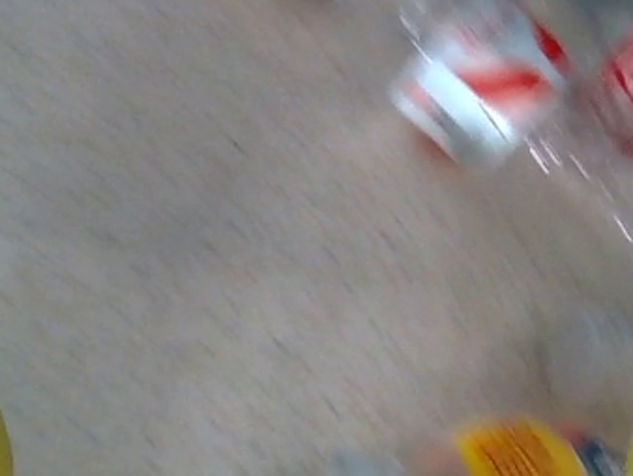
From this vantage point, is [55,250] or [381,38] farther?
[381,38]

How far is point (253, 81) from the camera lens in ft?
1.094

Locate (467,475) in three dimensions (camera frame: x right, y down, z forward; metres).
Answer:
(0.048, 0.076, 0.242)

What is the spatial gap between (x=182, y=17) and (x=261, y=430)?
18.8 centimetres

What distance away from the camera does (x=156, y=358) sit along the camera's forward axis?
28.3 centimetres

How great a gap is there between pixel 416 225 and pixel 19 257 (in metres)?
0.168

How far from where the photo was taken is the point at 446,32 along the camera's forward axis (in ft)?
0.973

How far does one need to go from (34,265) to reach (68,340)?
1.27 inches

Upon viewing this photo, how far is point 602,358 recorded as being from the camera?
12.84 inches

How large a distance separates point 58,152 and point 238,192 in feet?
0.251

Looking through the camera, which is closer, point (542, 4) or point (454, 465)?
point (454, 465)

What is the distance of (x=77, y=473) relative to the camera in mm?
263

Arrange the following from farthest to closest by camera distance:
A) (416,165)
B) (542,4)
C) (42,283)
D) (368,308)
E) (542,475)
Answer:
(542,4) → (416,165) → (368,308) → (42,283) → (542,475)

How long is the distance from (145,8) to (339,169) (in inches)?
4.64

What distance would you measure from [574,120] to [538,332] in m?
0.111

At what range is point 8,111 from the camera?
29.8 centimetres

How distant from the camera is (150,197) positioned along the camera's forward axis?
30.3 cm

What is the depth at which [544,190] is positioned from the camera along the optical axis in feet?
1.166

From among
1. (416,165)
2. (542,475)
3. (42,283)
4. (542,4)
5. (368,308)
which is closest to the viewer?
(542,475)

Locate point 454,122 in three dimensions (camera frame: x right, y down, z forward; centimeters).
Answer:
(5.9, -5.0, 31.2)

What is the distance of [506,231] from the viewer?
13.48 inches

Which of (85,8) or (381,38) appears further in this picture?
(381,38)

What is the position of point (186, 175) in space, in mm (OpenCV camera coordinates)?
(-56, -27, 310)
